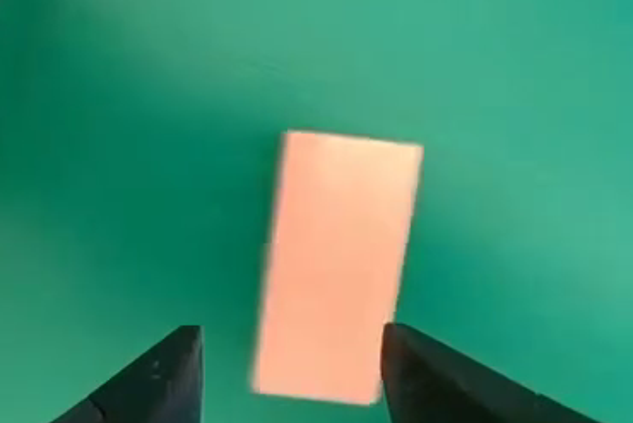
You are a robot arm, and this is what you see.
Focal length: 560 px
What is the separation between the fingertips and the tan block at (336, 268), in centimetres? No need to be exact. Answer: 2 cm
